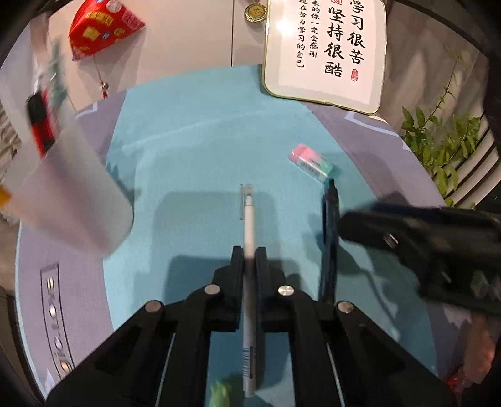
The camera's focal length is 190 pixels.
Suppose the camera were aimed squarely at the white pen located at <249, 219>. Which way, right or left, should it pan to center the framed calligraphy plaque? Right.
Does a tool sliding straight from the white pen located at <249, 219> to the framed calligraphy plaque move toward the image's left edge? No.
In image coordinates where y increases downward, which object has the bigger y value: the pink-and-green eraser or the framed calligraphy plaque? The pink-and-green eraser.
